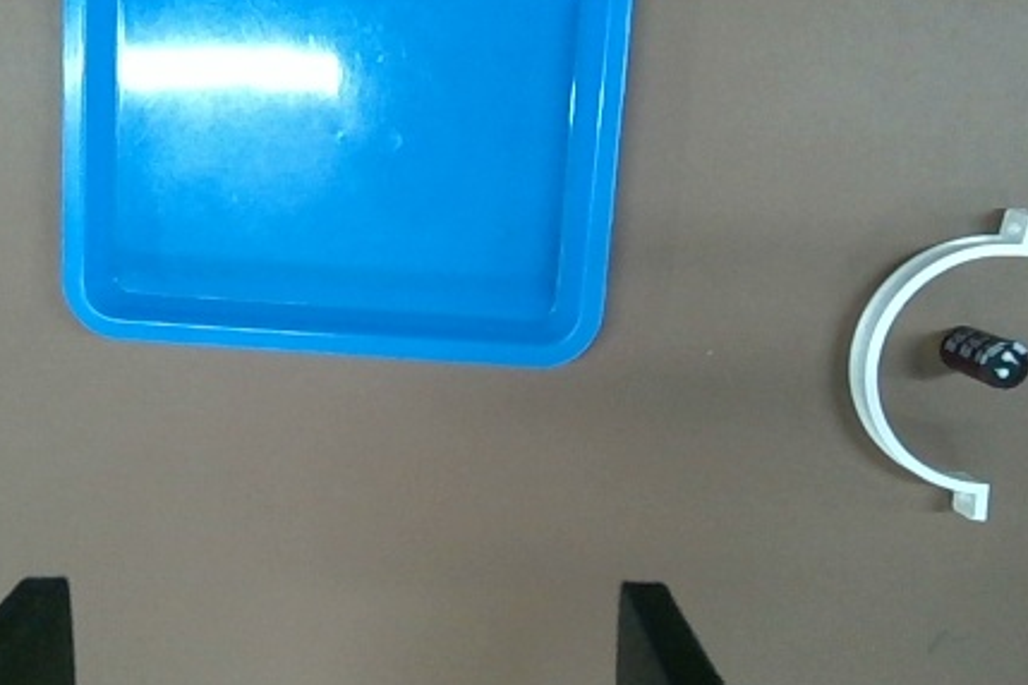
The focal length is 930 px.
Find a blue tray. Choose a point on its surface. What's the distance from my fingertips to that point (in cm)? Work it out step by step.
Where the fingertips would meet: pixel (344, 634), depth ~ 16.4 cm
Blue tray: pixel (343, 116), depth ~ 57.8 cm
Ahead = object depth - fingertip depth = 57.8 - 16.4 = 41.4 cm
Right of the fingertips ~ -2.6 cm
Down from the fingertips ~ -16.6 cm
Distance = sqrt(ahead**2 + right**2 + down**2) = sqrt(41.4**2 + (-2.6)**2 + (-16.6)**2) = 44.7 cm
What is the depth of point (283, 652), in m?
0.64
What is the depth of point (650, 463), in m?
0.61
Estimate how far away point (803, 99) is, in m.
0.57
